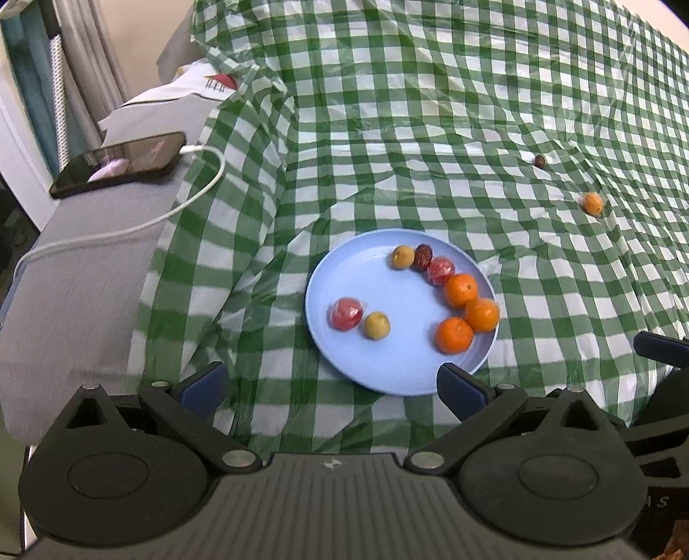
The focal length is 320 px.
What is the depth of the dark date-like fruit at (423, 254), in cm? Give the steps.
Actual size ≈ 3.2 cm
Edges: (419, 271), (426, 244)
Size in pixels = sqrt((426 - 419)^2 + (271 - 244)^2) = 28 px
Distance = focal length * actual size / size in pixels = 320 * 3.2 / 28 = 36.6 cm
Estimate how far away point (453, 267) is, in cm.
33.6
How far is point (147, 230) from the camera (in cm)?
23.5
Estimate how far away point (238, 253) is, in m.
0.298
